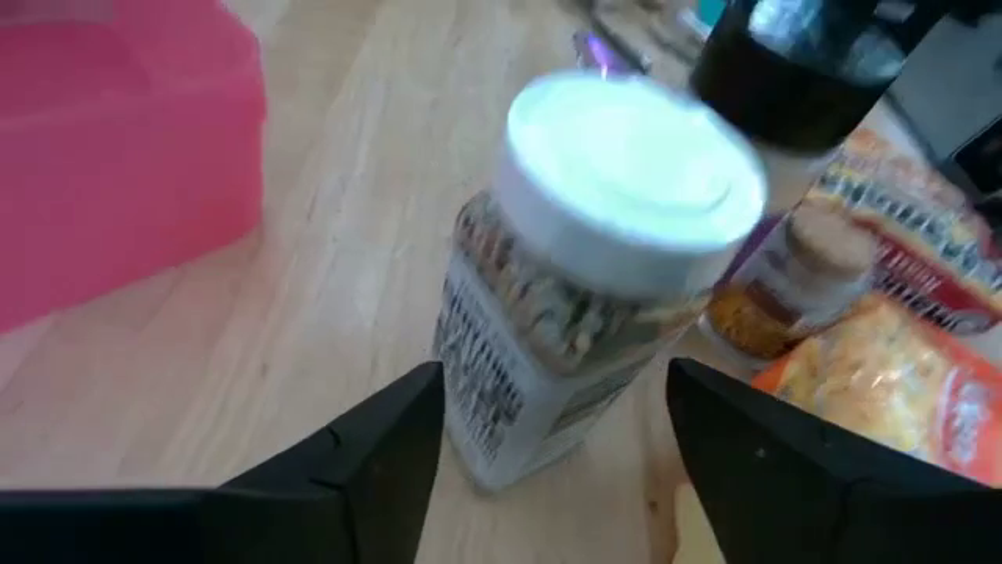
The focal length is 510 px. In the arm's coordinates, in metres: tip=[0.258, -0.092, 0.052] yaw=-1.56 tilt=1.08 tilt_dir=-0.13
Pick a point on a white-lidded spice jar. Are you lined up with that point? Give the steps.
White-lidded spice jar: pixel (587, 290)
Going straight down, the gripper lands at: (552, 376)
Error right in the picture ≈ -0.004 m
Error up in the picture ≈ -0.002 m
Picture right, in the arm's axes = (cos(yaw), sin(yaw)) = (cos(-1.56), sin(-1.56)) = (0.011, -1.000)
Picture up, in the arm's axes = (-sin(yaw), cos(yaw)) = (1.000, 0.011)
Move = error right · picture right + error up · picture up = -0.004 · (0.011, -1.000) + (-0.002) · (1.000, 0.011) = (-0.002, 0.004) m
New position = tip + move = (0.258, -0.092) + (-0.002, 0.004) = (0.256, -0.088) m
Length of the move = √((-0.002)² + 0.004²) = 0.004 m
Lined up (within 0.02 m)? 0.004 < 0.02, so yes
